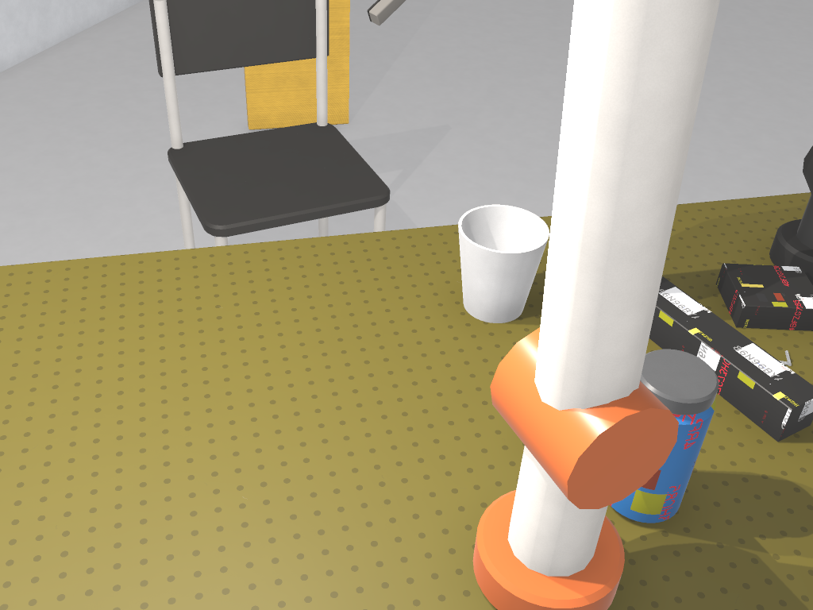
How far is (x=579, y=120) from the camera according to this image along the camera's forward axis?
393 mm

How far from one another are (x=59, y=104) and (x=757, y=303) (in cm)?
309.8

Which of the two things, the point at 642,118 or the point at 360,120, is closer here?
the point at 642,118

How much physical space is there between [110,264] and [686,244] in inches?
25.14

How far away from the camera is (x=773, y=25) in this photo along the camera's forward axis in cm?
449.4

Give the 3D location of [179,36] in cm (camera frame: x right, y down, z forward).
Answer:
(-52.1, -61.5, 198.4)

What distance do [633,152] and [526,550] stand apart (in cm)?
30.6

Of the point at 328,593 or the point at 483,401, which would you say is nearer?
the point at 328,593

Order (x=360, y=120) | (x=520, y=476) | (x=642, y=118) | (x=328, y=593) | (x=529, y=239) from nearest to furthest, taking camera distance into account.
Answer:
(x=642, y=118) < (x=520, y=476) < (x=328, y=593) < (x=529, y=239) < (x=360, y=120)

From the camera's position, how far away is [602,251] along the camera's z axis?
424 millimetres

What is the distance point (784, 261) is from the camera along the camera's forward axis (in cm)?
94.7

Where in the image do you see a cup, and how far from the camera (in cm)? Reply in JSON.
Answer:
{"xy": [496, 271], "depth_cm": 81.3}

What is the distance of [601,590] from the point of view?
580mm

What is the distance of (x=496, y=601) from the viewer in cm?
59.6

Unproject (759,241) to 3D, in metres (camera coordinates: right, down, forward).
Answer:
(0.411, -0.073, 1.009)

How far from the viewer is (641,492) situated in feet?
2.12

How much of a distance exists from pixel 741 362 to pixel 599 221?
1.382 feet

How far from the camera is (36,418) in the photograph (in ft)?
2.39
